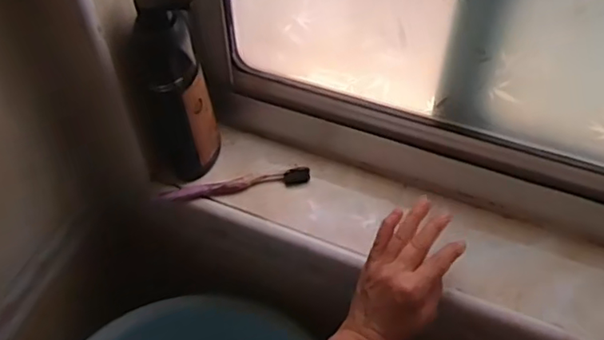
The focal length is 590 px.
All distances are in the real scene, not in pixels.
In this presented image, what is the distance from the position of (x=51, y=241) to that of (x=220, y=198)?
0.204 m

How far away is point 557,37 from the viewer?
508mm

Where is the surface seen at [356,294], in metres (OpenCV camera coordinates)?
(0.054, 0.123, 0.587)

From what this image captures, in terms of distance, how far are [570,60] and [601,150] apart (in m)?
0.101

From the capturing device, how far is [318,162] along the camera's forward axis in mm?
679

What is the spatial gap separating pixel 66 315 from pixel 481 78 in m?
0.555

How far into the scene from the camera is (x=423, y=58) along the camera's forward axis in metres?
0.580

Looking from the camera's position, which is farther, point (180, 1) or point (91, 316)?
point (91, 316)

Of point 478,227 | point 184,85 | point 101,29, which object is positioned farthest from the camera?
point 478,227

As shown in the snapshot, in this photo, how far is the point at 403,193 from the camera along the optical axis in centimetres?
68.8

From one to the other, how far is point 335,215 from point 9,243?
13.76 inches

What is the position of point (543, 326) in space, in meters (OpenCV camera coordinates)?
(0.237, 0.153, 0.578)

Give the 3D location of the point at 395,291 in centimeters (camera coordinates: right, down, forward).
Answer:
(8.5, 11.2, 54.1)

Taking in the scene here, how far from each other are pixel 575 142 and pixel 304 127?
30.1 centimetres

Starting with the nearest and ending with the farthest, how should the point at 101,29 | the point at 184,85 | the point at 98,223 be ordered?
the point at 101,29 < the point at 184,85 < the point at 98,223

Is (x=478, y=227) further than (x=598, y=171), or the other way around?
(x=478, y=227)

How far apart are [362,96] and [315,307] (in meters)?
0.233

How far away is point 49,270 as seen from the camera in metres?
0.689

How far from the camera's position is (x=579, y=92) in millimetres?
527

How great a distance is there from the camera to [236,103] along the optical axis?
2.300ft

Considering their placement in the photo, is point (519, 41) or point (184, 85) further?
point (184, 85)

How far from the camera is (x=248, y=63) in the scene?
2.126 ft

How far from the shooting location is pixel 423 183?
0.666 metres
